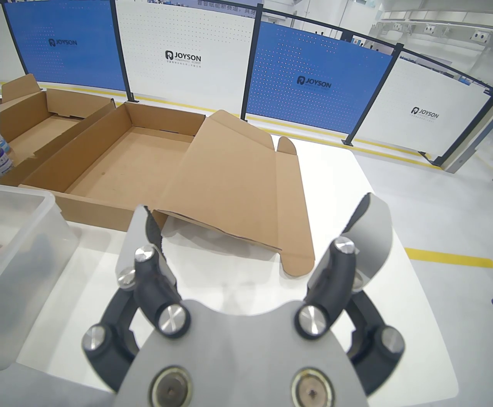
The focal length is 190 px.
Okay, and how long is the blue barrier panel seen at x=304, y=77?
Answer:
Maybe 1.390 m.
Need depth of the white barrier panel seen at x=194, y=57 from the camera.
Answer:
Looks like 1.981 m.
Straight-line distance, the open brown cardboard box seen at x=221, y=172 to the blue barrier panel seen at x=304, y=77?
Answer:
Approximately 2.218 m.
